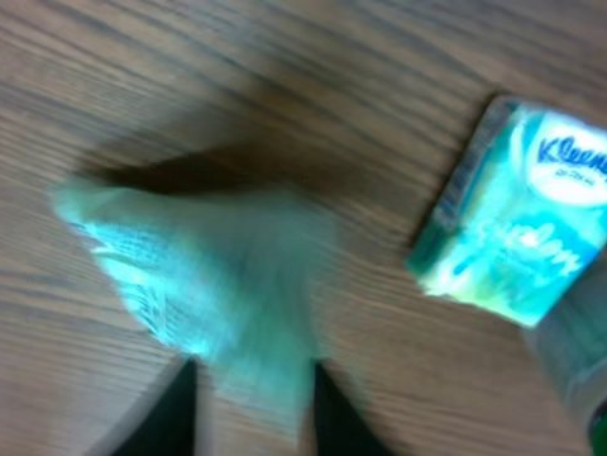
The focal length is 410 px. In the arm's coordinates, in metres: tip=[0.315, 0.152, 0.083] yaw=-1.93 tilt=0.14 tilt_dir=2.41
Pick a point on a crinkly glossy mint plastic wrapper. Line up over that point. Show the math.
Crinkly glossy mint plastic wrapper: pixel (554, 177)
Going straight down, the gripper lands at: (277, 197)
Gap right in the picture ≈ 0.089 m
Gap up in the picture ≈ 0.025 m
Picture right, in the arm's axes = (cos(yaw), sin(yaw)) = (cos(-1.93), sin(-1.93)) = (-0.352, -0.936)
Picture up, in the arm's axes = (-sin(yaw), cos(yaw)) = (0.936, -0.352)
Move = gap right · picture right + gap up · picture up = 0.089 · (-0.352, -0.936) + 0.025 · (0.936, -0.352) = (-0.008, -0.092) m
Target = tip + move = (0.315, 0.152) + (-0.008, -0.092) = (0.307, 0.060) m
Distance to move = √((-0.008)² + (-0.092)²) = 0.092 m
Lined up already (within 0.02 m)? 0.092 ≥ 0.02, so no
